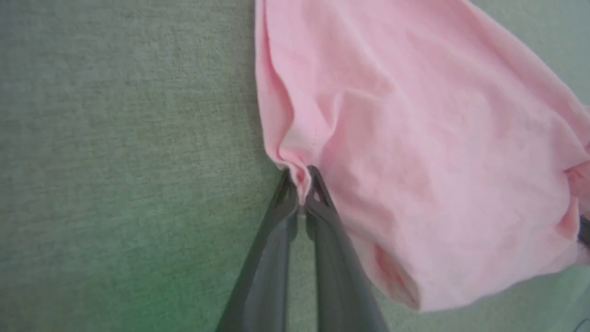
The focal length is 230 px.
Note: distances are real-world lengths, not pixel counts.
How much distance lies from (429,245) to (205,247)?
0.392 ft

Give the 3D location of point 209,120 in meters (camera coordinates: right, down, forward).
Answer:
(-0.035, -0.015, 0.094)

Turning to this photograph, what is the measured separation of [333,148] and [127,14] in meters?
0.104

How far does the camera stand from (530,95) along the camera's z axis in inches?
7.06

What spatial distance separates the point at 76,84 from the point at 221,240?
80 millimetres

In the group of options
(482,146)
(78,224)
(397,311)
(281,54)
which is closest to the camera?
(78,224)

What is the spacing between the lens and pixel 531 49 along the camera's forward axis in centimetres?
19.8

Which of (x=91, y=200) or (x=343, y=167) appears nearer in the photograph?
(x=91, y=200)

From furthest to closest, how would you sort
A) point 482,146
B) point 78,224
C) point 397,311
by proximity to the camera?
point 482,146 > point 397,311 > point 78,224

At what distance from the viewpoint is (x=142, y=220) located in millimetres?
83

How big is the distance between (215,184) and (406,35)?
142 mm

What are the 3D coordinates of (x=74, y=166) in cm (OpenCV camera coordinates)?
(-7.8, 0.4, 7.7)

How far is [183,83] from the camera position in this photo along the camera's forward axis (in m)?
0.091

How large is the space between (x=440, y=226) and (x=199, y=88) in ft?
0.491

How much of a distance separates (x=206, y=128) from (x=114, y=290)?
2.72 inches

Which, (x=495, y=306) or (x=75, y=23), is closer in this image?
(x=75, y=23)

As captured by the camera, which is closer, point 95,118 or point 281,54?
point 95,118

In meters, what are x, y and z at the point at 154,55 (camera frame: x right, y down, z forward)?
(-0.055, -0.040, 0.088)

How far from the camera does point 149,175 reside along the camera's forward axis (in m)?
0.085

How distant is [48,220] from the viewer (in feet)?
0.241

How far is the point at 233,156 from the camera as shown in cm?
9.6

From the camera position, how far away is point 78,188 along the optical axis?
0.253 feet

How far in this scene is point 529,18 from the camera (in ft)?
0.680
